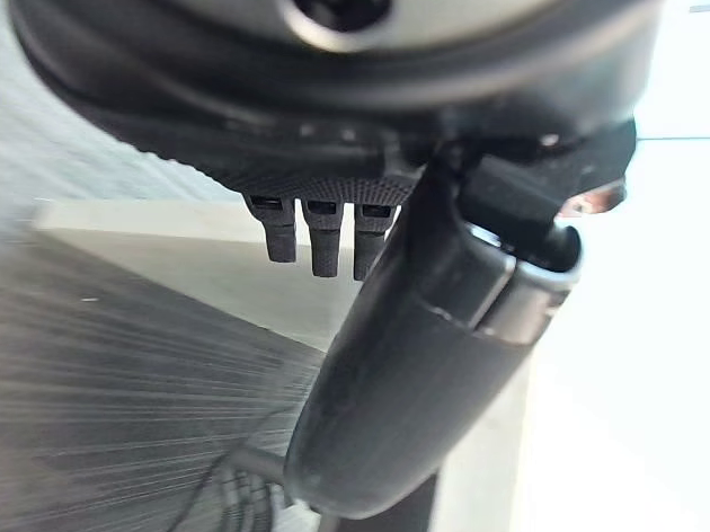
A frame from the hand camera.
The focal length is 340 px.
Compute the depth of the spot at pixel (595, 117) in camera coordinates. In centimetres, please.
=> Somewhere near 4.9 cm.
Tell me the distance between the spot at pixel (497, 379) and the spot at pixel (595, 117). In centimetres, please.
=> About 4.5 cm, straight-line.
Tell me the distance from the viewpoint to the spot at pixel (33, 241). In centimetres, please.
=> 57.2 cm, roughly.
Please tell me the depth of the spot at pixel (124, 271) as seen from the camera. In centimetres, please.
=> Close to 68.8 cm.
What is the depth value of the spot at pixel (367, 333)? In centimetres, please.
=> It's roughly 6.4 cm from the lens.
